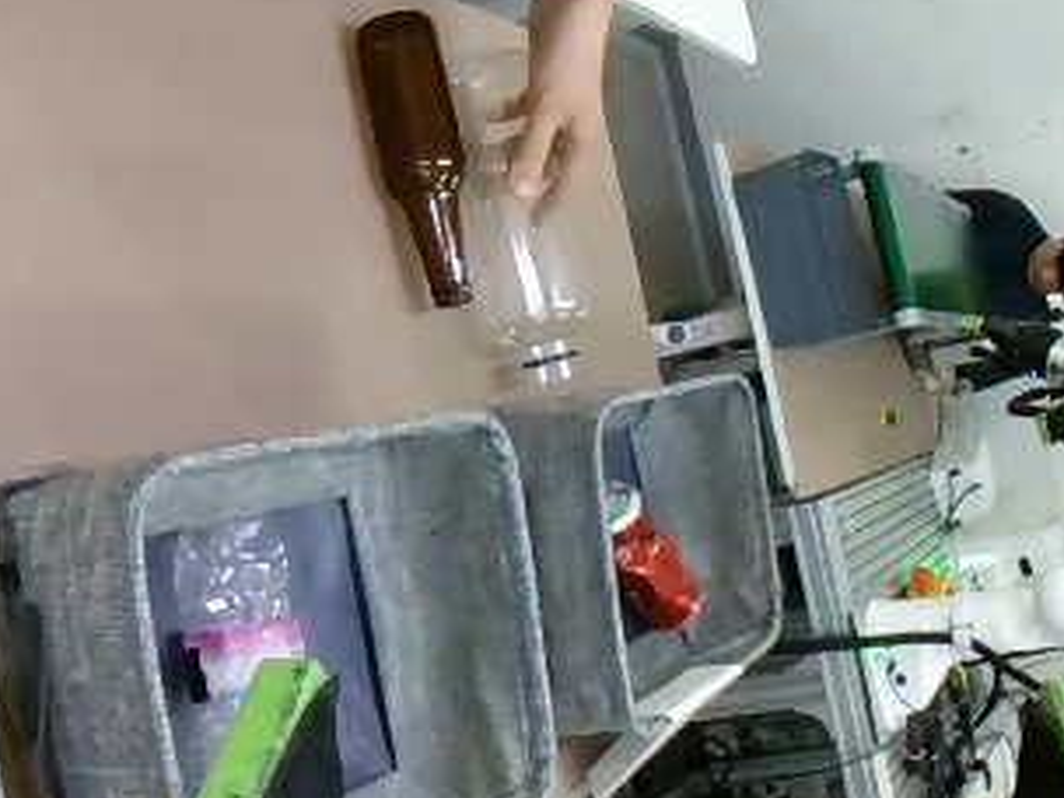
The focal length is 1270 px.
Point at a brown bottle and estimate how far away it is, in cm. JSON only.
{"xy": [400, 54], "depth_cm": 79.8}
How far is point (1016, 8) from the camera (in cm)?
351.1
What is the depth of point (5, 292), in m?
0.53
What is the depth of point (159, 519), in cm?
57.5
